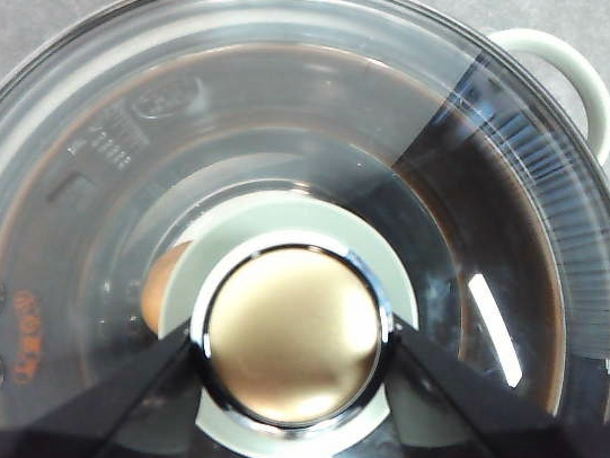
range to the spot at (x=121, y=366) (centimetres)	10
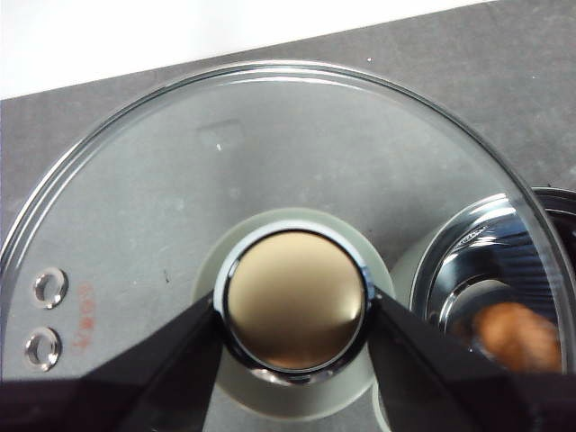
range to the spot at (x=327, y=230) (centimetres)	11
